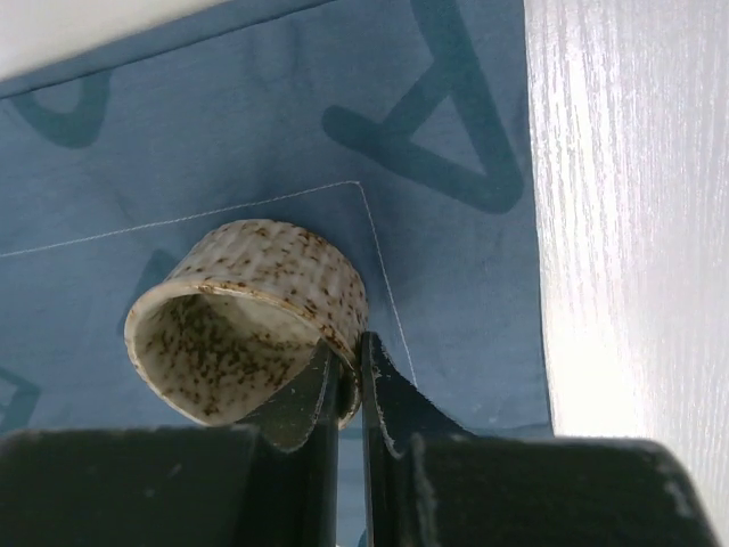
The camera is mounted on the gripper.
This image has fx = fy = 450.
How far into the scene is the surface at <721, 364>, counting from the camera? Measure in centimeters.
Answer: Around 15.1 cm
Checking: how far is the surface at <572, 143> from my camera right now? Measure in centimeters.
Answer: Around 11.7 cm
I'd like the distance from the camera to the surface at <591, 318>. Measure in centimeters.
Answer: Around 14.7 cm
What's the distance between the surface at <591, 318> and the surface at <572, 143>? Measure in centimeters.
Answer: Around 6.1 cm
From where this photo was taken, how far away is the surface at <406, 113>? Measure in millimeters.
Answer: Around 118 mm
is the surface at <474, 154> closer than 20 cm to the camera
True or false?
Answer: True
